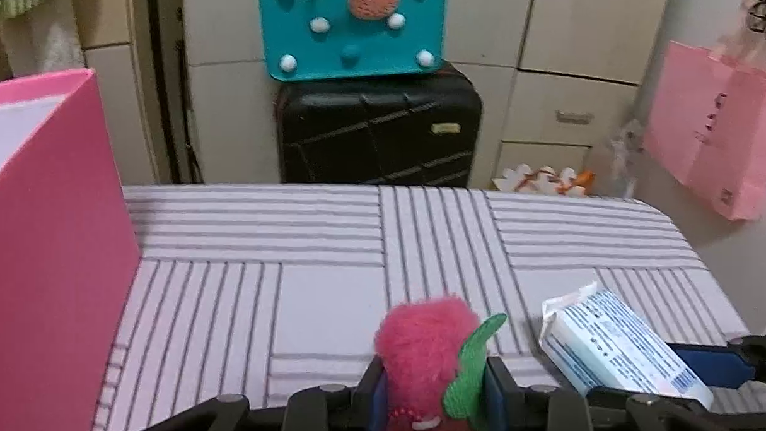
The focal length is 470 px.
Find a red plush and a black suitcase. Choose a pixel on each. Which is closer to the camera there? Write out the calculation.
Red plush: pixel (419, 339), depth ≈ 14.1 cm
Black suitcase: pixel (384, 129), depth ≈ 75.1 cm
Depths: 14.1 < 75.1
Closer to the camera: red plush
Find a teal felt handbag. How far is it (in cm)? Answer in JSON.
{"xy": [338, 14], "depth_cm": 65.2}
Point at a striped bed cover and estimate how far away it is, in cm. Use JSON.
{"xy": [261, 291], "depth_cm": 22.4}
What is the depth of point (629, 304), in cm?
25.5
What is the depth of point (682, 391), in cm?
17.4
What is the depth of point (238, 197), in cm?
27.6
